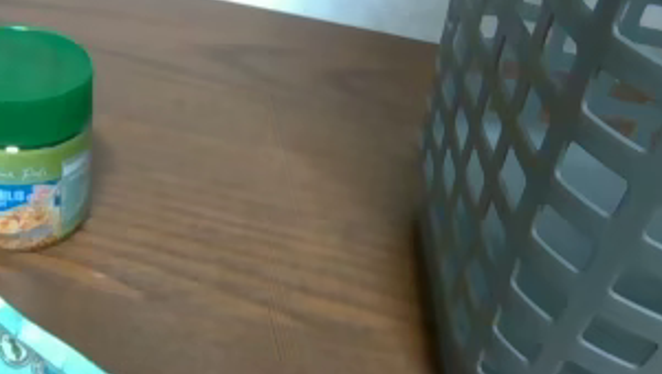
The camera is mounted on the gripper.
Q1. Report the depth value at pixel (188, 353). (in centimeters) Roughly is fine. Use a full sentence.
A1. In this image, the depth of pixel (188, 353) is roughly 30cm.

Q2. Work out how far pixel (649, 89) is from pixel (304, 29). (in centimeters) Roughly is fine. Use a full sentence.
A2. distance from pixel (649, 89) to pixel (304, 29) is roughly 44cm

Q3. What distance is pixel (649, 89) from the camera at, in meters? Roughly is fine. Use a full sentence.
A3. Measured from the camera, pixel (649, 89) is 0.18m away.

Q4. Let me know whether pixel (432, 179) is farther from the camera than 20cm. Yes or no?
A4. yes

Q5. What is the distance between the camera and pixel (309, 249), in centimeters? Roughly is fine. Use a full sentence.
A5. Along the camera's viewing axis, pixel (309, 249) is 37cm out.

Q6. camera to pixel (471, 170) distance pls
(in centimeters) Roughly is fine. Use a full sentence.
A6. Pixel (471, 170) sits 29cm from the camera.

